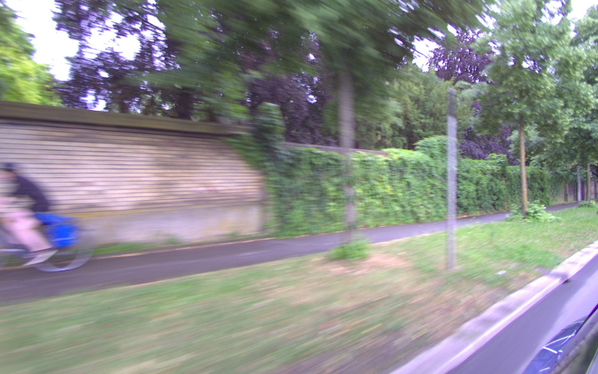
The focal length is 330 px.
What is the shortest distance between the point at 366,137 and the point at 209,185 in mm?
11735

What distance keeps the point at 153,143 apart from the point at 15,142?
219cm

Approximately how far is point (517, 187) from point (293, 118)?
15.2 m

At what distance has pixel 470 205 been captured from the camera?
620 inches

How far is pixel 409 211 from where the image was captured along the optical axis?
12.5 m

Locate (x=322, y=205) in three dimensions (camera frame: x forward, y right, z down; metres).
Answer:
(9.63, 0.68, 0.52)

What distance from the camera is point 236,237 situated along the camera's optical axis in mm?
7726

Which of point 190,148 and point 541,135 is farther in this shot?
point 541,135

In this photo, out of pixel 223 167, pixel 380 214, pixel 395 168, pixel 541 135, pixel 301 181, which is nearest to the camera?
pixel 223 167

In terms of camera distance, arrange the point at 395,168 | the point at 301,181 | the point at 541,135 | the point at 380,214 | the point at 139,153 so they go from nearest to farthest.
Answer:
1. the point at 139,153
2. the point at 301,181
3. the point at 380,214
4. the point at 395,168
5. the point at 541,135

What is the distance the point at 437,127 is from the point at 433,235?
16900 mm

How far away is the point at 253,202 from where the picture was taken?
327 inches

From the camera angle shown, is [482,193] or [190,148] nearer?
[190,148]

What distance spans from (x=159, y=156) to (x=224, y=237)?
2.32 metres

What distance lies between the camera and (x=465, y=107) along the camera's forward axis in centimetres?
2402

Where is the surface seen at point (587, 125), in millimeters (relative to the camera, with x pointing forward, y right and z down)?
(14423, 12527, -2587)

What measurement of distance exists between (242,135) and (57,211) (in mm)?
4241

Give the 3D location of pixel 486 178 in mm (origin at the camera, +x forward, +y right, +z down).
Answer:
(16372, 9272, -411)

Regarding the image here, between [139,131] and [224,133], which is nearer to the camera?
[139,131]

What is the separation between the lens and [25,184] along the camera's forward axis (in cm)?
447

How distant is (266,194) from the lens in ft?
27.8

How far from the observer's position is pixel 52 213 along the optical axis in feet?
15.2

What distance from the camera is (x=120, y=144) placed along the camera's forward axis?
6324 mm
